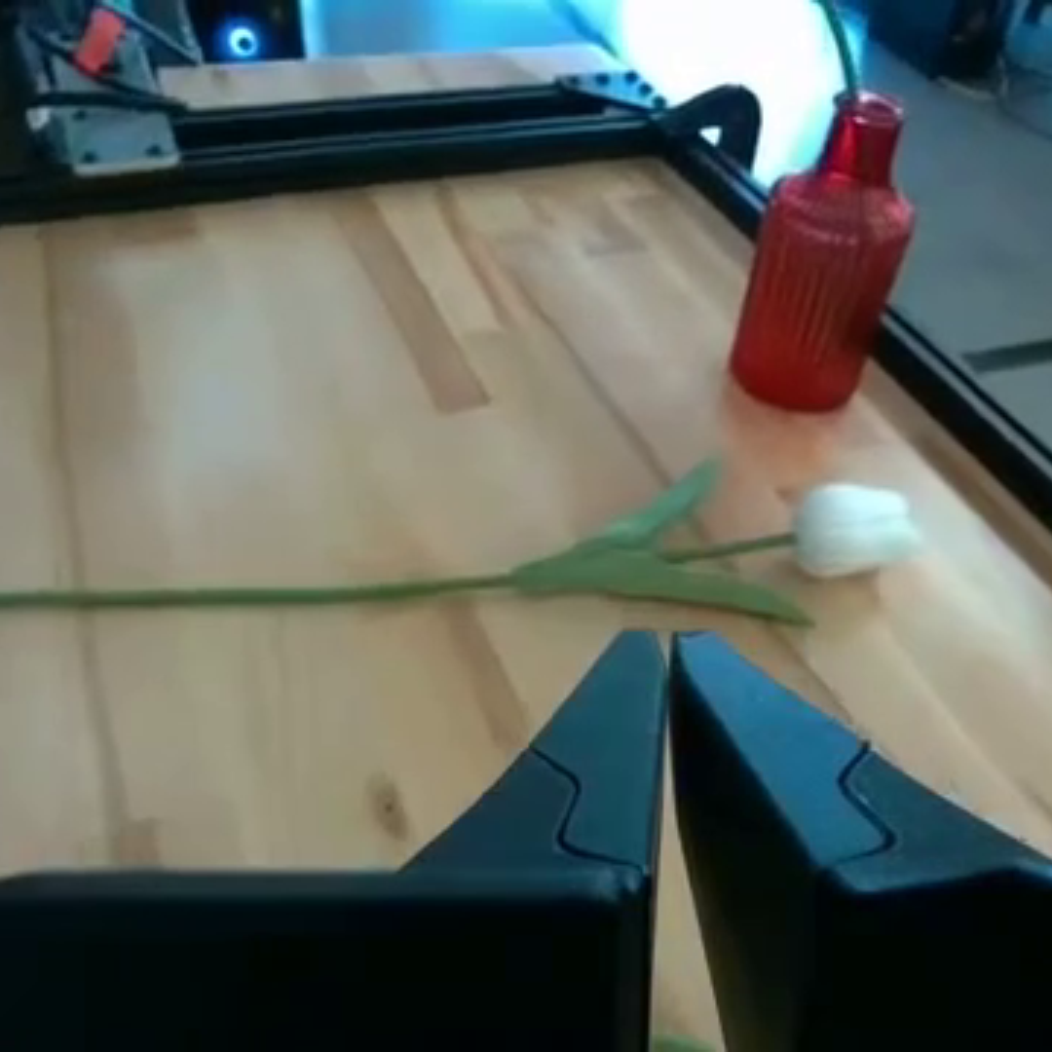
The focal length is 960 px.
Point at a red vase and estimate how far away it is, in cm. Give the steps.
Position in the image: (837, 223)
Edge pixels: (778, 405), (880, 97)
Size in the image = sqrt((880 - 778)^2 + (405 - 97)^2) = 324 px
Actual size: about 12.7 cm
Distance from the camera = focal length * actual size / size in the image = 960 * 12.7 / 324 = 37.6 cm
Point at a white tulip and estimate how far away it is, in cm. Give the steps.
Position in the image: (854, 530)
Edge pixels: (796, 530), (916, 530)
Size in the image = 916 - 796 = 120 px
Actual size: about 4.3 cm
Distance from the camera = focal length * actual size / size in the image = 960 * 4.3 / 120 = 34.4 cm
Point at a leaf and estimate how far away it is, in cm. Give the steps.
Position in the image: (609, 571)
Edge pixels: (525, 565), (781, 594)
Size in the image = sqrt((781 - 525)^2 + (594 - 565)^2) = 258 px
Actual size: about 9.0 cm
Distance from the camera = focal length * actual size / size in the image = 960 * 9.0 / 258 = 33.5 cm
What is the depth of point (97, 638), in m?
0.299
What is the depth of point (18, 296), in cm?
42.2
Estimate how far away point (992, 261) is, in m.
2.323
